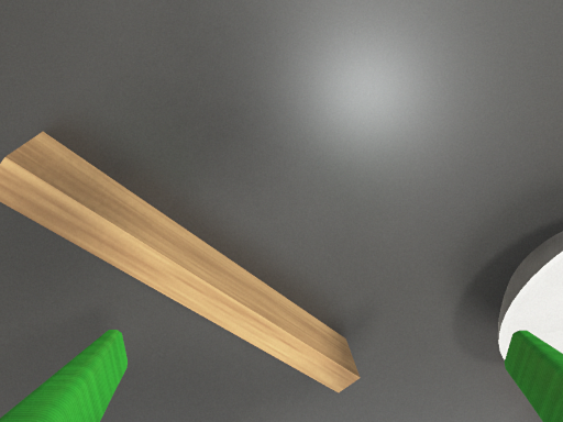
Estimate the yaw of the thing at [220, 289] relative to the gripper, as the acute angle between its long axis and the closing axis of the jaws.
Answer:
46°
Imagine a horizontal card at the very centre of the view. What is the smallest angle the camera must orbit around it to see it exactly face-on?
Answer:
31°
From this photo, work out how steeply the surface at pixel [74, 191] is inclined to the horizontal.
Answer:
89°
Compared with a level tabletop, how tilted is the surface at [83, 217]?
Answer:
0°
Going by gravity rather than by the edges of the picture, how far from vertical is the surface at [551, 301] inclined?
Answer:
90°
